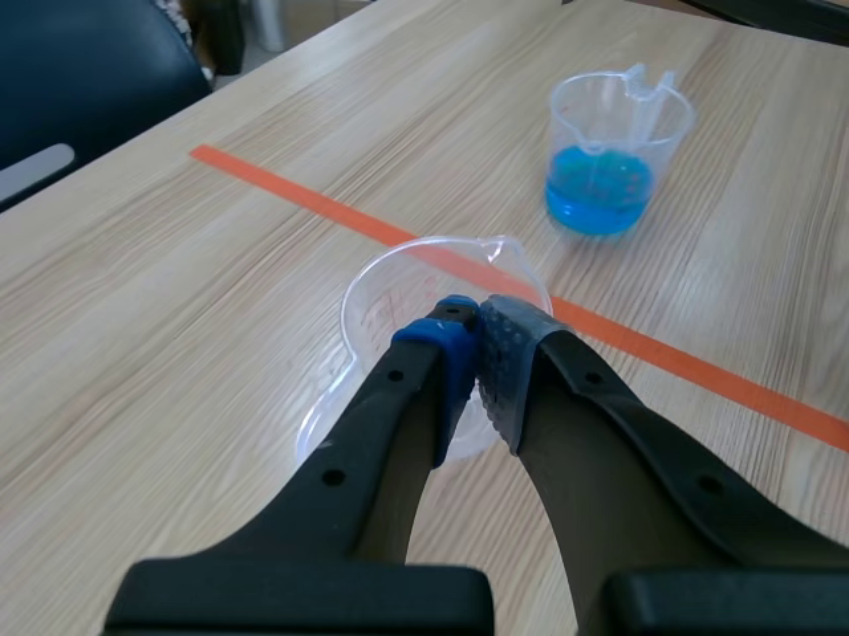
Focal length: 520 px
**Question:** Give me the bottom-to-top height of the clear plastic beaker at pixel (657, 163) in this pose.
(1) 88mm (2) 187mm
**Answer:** 1

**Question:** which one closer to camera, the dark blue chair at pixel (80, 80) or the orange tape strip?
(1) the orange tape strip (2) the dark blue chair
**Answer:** 1

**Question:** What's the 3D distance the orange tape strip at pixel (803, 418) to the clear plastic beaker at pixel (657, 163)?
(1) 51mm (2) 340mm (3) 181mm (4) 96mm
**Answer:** 3

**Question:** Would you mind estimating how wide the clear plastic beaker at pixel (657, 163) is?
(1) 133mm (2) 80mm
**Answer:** 2

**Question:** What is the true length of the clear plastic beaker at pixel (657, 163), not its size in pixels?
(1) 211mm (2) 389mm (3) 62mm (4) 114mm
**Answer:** 4

